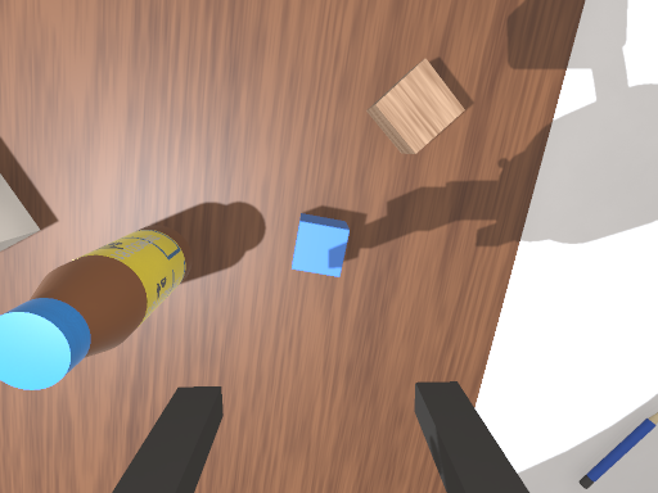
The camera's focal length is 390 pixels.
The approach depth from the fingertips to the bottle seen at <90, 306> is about 1.3 inches.
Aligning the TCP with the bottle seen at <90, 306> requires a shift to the left.
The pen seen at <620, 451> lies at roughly 12.2 inches from the camera.
